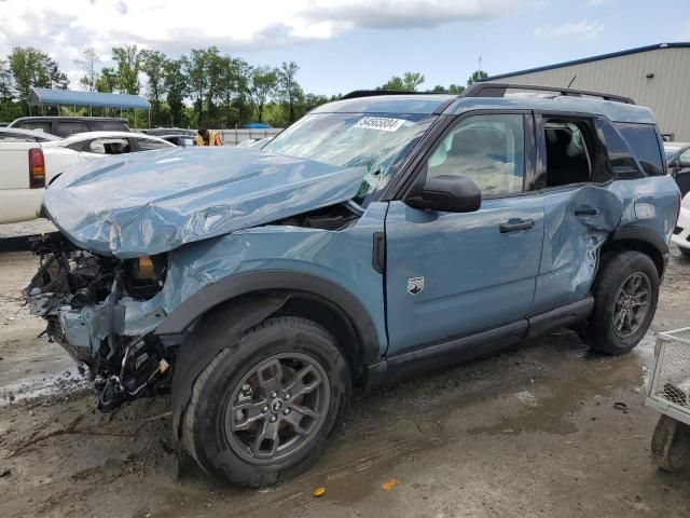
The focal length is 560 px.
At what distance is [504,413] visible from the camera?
3490 mm

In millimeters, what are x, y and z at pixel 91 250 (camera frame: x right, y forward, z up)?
(-1156, 2545, 37)

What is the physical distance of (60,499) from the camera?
8.45ft

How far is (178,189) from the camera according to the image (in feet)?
8.69

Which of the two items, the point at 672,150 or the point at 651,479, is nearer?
the point at 651,479

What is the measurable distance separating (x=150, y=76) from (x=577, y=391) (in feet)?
197

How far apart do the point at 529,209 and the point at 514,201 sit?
12 cm

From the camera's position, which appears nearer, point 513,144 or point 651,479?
point 651,479

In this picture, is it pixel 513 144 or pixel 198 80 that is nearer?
pixel 513 144

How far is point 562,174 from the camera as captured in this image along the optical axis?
3.82 m

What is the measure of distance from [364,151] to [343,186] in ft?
1.74

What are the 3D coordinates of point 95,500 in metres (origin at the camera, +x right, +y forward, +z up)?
(-1.15, 2.58, -1.11)

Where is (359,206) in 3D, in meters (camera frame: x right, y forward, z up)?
(0.07, 2.84, 0.27)

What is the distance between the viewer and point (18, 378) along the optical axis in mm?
3750

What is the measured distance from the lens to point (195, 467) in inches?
112

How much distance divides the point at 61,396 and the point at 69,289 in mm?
963

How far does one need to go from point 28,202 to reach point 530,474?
6725mm

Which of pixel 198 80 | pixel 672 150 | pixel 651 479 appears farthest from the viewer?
pixel 198 80

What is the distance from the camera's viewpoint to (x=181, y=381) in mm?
2416

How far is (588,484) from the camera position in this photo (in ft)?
9.21

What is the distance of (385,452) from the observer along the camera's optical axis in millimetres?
3027

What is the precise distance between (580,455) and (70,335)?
8.79 feet

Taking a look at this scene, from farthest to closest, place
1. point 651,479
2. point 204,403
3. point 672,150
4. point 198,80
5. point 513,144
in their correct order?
point 198,80, point 672,150, point 513,144, point 651,479, point 204,403
